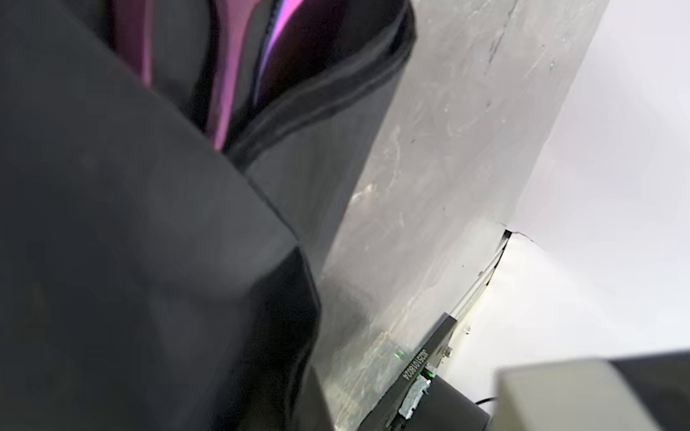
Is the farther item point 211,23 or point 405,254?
point 405,254

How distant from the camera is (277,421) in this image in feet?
0.264

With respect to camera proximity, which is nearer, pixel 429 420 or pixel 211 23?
pixel 211 23

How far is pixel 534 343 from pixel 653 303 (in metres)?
0.160

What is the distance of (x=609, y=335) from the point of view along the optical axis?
64.6 centimetres

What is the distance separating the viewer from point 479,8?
0.157 meters

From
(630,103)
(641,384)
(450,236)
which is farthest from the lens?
(630,103)

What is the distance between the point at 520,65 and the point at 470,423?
0.268m

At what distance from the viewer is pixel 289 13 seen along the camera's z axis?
0.070 meters

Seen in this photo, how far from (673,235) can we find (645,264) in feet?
0.150

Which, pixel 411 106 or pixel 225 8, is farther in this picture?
pixel 411 106

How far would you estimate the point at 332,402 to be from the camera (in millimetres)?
232

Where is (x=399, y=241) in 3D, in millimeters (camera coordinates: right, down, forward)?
(23, 10, 206)

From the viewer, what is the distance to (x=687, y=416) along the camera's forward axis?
8.3 centimetres

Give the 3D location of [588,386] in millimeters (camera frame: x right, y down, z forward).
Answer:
(42, 27, 90)

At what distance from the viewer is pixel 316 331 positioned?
9.8cm

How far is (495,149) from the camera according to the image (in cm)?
29.4

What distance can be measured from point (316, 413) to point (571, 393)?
0.046m

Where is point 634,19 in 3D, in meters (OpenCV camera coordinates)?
(0.309, -0.202, 0.496)

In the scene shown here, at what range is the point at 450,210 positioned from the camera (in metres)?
0.265

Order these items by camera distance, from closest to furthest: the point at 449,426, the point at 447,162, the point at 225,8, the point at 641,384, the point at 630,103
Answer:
the point at 225,8, the point at 641,384, the point at 447,162, the point at 449,426, the point at 630,103

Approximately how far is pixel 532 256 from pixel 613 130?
184 mm

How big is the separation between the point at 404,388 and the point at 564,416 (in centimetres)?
31.2
